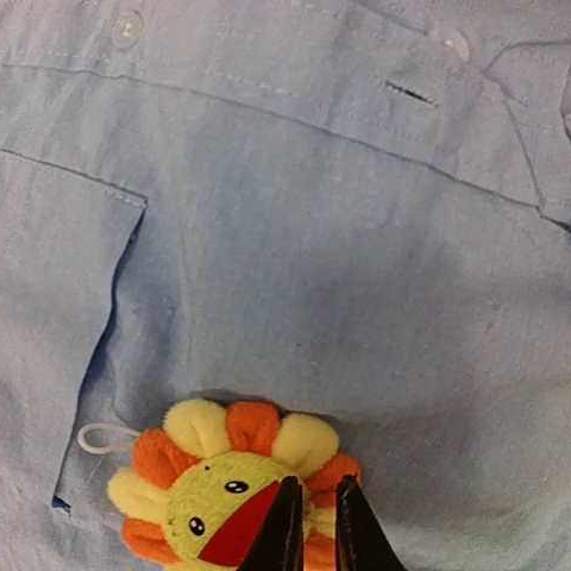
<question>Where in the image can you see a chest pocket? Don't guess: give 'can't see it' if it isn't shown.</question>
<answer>x=26, y=333</answer>
